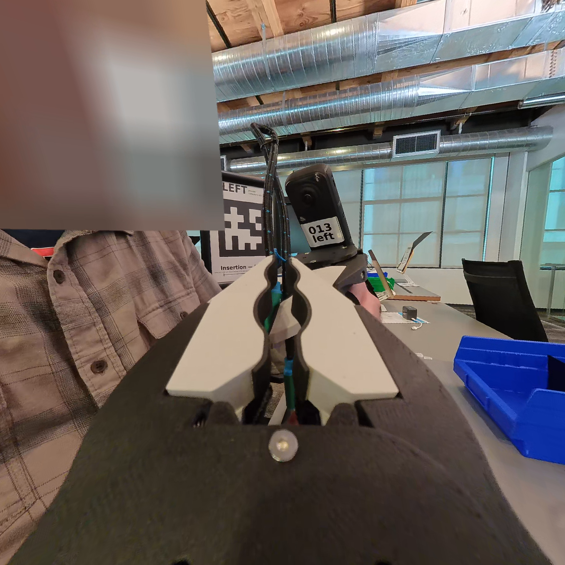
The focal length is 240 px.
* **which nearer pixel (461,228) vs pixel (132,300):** Pixel (132,300)
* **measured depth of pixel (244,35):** 2.67 m
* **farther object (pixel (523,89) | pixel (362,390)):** Pixel (523,89)
